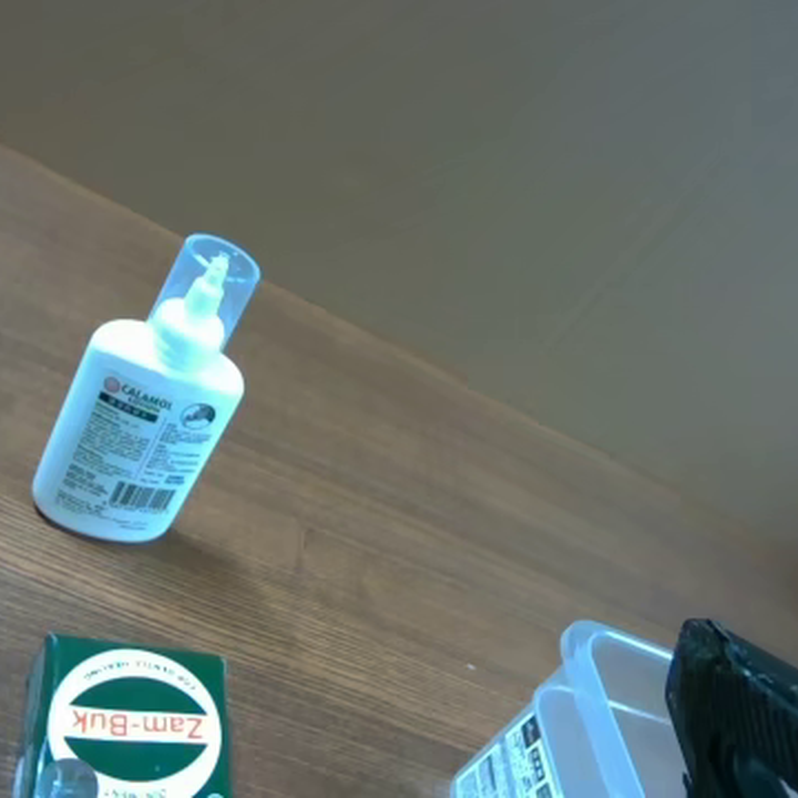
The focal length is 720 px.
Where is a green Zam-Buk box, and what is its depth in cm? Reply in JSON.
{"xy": [127, 701], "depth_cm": 23.5}
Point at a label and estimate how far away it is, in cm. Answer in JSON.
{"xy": [151, 433], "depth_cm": 28.1}
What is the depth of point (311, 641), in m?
0.331
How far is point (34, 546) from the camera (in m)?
0.295
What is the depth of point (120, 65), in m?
0.527
